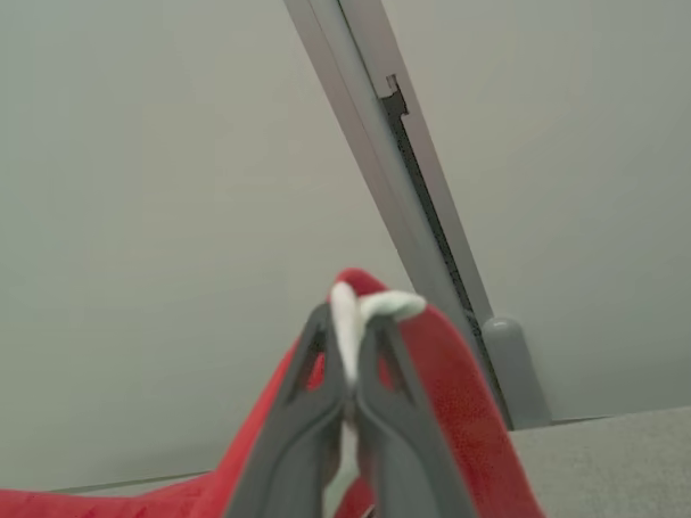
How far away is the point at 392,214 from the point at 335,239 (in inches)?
2.29

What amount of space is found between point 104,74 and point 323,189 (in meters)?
0.207

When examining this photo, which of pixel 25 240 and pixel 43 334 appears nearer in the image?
pixel 25 240

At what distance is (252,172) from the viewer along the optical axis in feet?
1.628

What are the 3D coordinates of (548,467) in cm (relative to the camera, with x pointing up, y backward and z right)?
(-10.5, -27.0, 10.2)

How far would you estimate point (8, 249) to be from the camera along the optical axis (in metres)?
0.603

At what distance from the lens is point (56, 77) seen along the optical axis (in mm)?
486

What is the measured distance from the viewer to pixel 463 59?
41.9 cm

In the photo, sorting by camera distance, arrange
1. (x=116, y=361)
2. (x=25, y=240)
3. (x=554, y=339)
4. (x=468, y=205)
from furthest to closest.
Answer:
(x=116, y=361) > (x=25, y=240) > (x=554, y=339) > (x=468, y=205)

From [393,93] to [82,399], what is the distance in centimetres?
56.9

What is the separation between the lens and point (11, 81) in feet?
1.627

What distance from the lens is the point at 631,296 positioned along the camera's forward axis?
19.50 inches

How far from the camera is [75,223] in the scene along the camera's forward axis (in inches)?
22.19

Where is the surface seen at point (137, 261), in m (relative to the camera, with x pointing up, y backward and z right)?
(-0.002, -0.573, -0.214)

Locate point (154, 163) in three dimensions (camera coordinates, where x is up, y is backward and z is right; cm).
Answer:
(8.6, -51.0, -17.4)

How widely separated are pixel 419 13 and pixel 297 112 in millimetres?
122

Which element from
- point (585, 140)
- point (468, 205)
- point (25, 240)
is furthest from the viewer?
point (25, 240)

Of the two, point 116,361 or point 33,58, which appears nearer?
point 33,58

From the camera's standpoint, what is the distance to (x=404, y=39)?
419 mm

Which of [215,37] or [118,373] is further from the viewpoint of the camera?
[118,373]

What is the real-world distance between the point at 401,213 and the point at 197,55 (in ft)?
0.694

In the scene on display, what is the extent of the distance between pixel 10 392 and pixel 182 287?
1.183 feet

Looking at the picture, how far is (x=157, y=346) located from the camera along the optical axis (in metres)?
0.639
